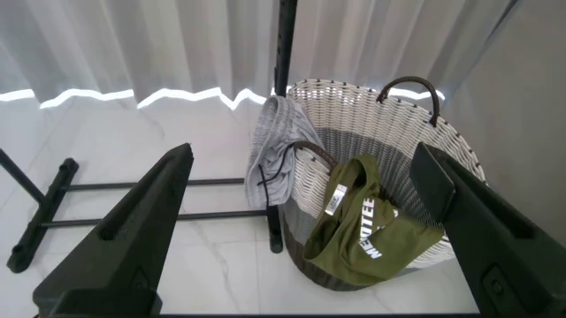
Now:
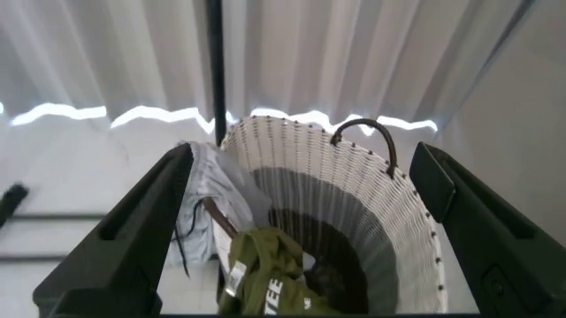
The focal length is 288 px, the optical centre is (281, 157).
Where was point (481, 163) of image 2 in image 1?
[489, 124]
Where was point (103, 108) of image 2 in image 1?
[130, 90]
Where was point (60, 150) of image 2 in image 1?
[97, 129]
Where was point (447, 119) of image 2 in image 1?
[454, 88]
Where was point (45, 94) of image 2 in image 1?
[71, 78]
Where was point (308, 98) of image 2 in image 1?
[326, 74]
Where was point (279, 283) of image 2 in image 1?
[371, 200]
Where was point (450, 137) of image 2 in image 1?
[458, 105]
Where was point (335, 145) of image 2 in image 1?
[381, 102]
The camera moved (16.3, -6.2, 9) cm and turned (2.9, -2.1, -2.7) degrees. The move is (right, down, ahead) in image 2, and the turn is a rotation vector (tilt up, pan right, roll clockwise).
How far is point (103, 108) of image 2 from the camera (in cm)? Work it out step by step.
Same point in image 1: (130, 90)
Lens distortion: small
Corrected for the turn = (130, 90) rotated by (-2.9, 2.1, 2.7) degrees = (148, 100)
Shift in x = 148 − 103 = 45 px
Pixels from centre = 148 − 281 = -133 px
Depth = (focal length × move right − pixels from centre × move ahead) ÷ shift = (288 × 16.3 − (-133) × 9) ÷ 45 = (4694.4 − (-1197)) ÷ 45 = 5891.4 ÷ 45 = 130.9 cm
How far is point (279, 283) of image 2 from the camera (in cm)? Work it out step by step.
Same point in image 1: (371, 200)
Lens distortion: small
Corrected for the turn = (371, 200) rotated by (-2.9, 2.1, 2.7) degrees = (381, 220)
Shift in x = 381 − 279 = 102 px
Pixels from centre = 381 − 281 = 100 px
Depth = (focal length × move right − pixels from centre × move ahead) ÷ shift = (288 × 16.3 − 100 × 9) ÷ 102 = (4694.4 − 900) ÷ 102 = 3794.4 ÷ 102 = 37.2 cm
